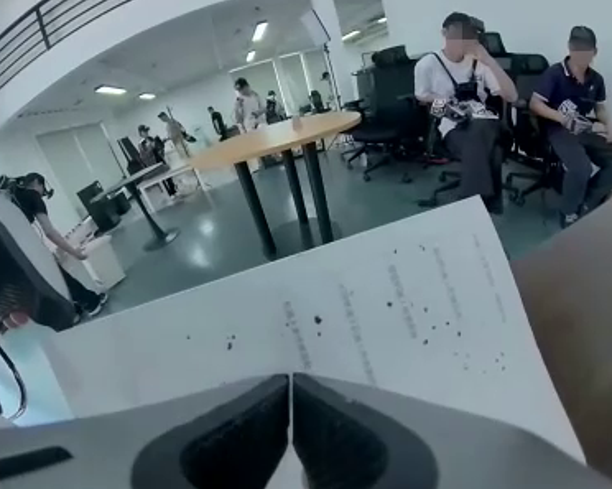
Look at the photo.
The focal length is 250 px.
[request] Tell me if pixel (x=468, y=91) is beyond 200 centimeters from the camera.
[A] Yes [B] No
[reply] B
